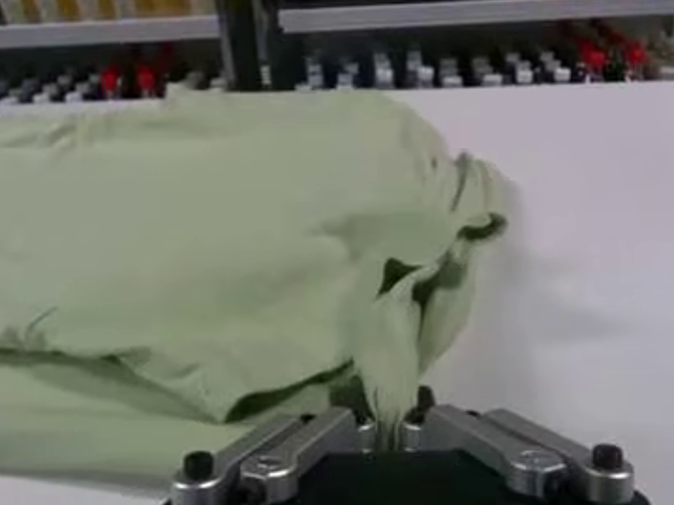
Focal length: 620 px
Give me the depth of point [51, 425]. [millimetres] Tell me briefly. Somewhere near 234mm.
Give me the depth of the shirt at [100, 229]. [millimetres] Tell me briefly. Somewhere near 362mm.
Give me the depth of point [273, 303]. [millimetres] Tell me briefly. Somewhere near 287mm.
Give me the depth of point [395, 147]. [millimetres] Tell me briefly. Somewhere near 412mm.
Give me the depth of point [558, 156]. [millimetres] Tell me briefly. Somewhere near 409mm.
